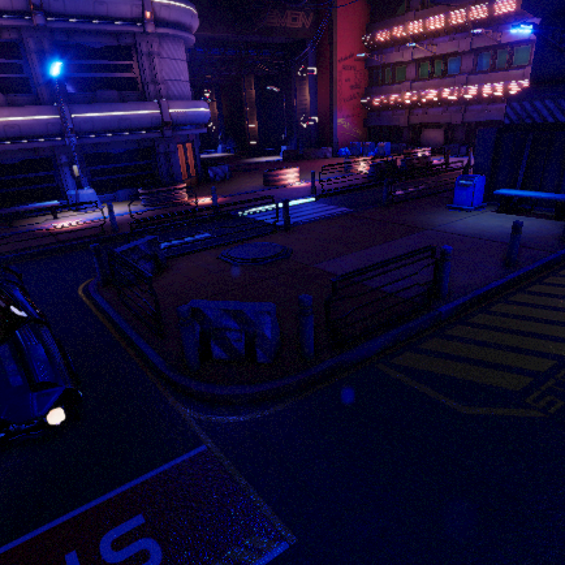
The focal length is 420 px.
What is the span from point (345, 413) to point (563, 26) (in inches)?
609

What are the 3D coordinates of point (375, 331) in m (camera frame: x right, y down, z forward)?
(1.67, 0.91, 7.42)

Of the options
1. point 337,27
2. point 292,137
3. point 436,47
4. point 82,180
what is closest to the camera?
point 82,180

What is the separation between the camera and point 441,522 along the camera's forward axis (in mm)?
3950

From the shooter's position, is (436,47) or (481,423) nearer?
(481,423)

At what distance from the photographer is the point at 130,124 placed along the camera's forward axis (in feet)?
72.2

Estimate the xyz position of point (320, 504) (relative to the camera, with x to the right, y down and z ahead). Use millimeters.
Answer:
(412, 2396, 4248)

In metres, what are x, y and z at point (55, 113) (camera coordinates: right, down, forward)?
(-10.35, -7.54, 19.92)

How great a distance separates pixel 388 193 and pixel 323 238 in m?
5.30

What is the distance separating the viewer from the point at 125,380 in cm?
678

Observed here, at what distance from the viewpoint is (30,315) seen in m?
6.33

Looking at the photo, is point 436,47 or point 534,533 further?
point 436,47

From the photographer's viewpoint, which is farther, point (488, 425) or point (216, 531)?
point (488, 425)

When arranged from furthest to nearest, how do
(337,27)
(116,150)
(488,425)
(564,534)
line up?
(337,27), (116,150), (488,425), (564,534)

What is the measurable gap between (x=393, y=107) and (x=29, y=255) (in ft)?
108

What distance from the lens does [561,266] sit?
34.2 feet

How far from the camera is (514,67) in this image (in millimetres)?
29592

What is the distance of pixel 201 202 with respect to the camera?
2133 cm

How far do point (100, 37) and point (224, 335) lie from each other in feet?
67.9

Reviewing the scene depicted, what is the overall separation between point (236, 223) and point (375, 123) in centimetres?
2710

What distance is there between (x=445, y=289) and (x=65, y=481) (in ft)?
24.1

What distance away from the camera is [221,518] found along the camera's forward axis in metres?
4.15

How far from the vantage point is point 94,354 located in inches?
303
